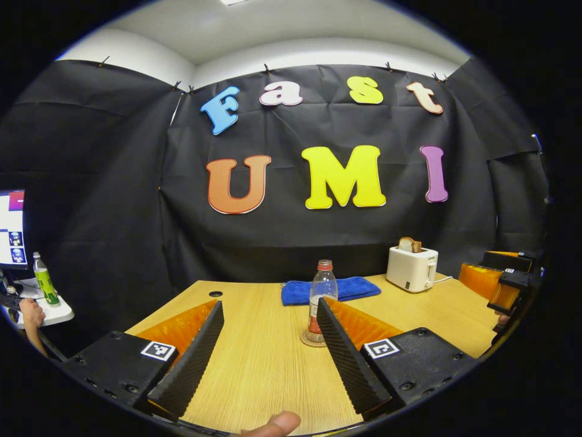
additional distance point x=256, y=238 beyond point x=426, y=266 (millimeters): 234
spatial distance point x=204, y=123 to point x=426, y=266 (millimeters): 1193
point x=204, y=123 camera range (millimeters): 810
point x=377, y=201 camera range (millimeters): 713
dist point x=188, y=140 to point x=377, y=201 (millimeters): 923
